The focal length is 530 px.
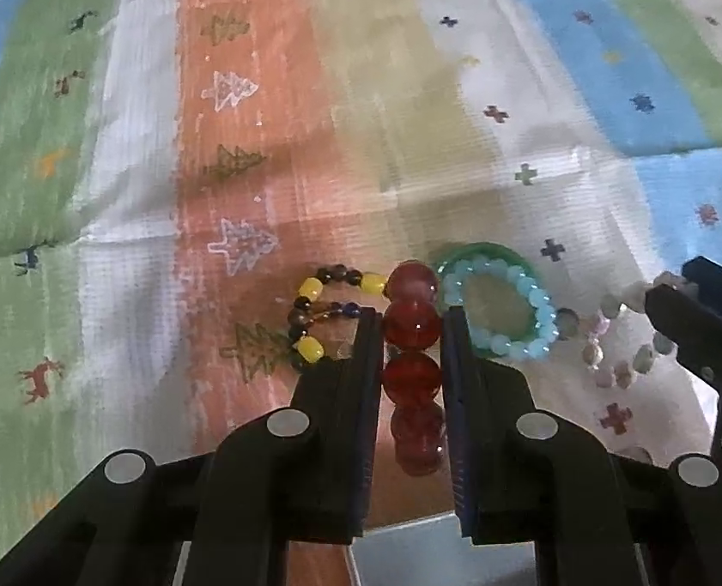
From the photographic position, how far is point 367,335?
112 mm

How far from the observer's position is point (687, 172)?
1.133ft

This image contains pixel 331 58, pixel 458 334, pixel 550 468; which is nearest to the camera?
pixel 550 468

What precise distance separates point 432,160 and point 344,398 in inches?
10.91

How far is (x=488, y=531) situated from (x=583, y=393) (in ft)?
0.80

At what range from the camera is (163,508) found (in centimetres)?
7.2

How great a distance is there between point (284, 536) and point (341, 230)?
0.26m

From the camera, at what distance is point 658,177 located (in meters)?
0.34

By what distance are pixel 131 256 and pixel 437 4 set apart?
32.9 cm

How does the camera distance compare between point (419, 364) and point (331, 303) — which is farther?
point (331, 303)

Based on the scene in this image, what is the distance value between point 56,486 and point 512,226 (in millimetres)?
320

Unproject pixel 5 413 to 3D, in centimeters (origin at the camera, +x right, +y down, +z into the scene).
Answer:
(-21.4, 8.3, 26.3)

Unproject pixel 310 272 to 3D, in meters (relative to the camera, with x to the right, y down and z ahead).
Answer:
(-0.030, -0.012, 0.314)

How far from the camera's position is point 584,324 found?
0.30 metres

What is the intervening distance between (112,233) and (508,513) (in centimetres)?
30.5

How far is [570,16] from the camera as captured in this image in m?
0.41

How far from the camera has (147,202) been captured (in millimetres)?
321

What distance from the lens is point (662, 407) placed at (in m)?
0.28

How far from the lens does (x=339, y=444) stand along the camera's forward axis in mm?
82

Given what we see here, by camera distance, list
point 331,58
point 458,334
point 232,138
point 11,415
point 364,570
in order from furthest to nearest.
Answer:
1. point 331,58
2. point 232,138
3. point 11,415
4. point 364,570
5. point 458,334

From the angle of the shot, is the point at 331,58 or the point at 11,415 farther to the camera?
the point at 331,58

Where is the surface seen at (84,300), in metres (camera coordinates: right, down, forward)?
(-0.168, 0.011, 0.291)
